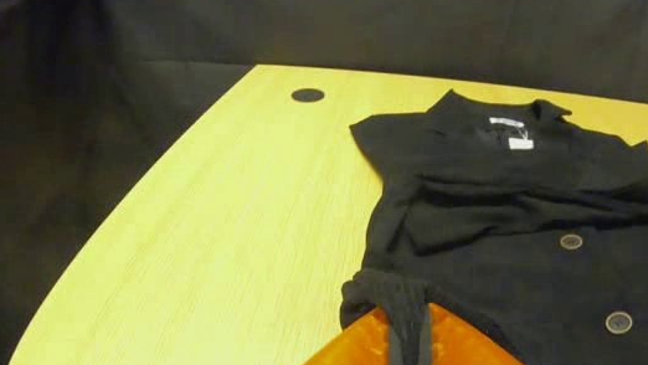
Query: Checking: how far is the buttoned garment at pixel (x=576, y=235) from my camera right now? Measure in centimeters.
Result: 29.9 cm
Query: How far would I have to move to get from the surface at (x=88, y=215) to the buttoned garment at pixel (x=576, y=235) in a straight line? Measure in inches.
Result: 38.0 in
